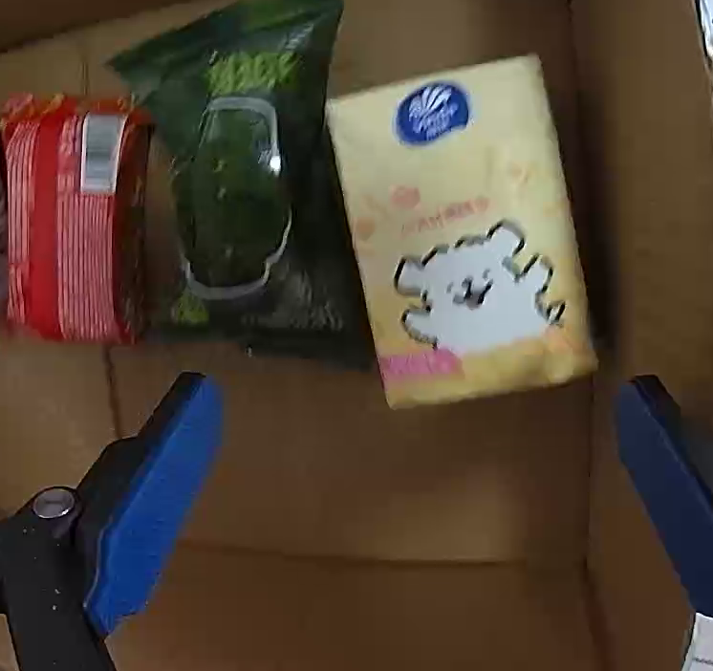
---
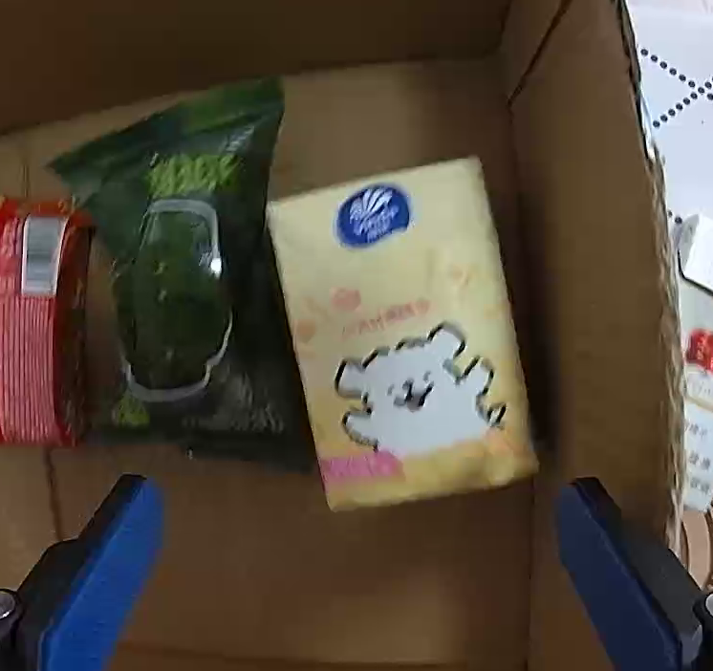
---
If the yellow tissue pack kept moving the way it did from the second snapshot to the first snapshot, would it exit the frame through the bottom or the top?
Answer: the top
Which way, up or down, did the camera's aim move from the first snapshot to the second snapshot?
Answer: up
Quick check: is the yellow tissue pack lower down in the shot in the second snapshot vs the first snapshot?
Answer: yes
